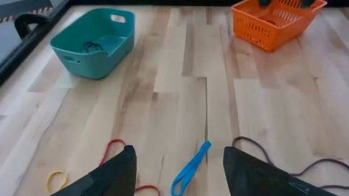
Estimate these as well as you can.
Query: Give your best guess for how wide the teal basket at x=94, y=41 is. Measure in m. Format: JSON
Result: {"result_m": 0.163}
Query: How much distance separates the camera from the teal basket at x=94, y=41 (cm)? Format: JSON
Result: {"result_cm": 44.9}
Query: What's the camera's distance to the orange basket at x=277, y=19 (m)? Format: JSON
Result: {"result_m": 0.480}
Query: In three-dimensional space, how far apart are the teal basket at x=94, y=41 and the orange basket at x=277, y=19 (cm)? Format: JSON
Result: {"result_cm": 40.5}
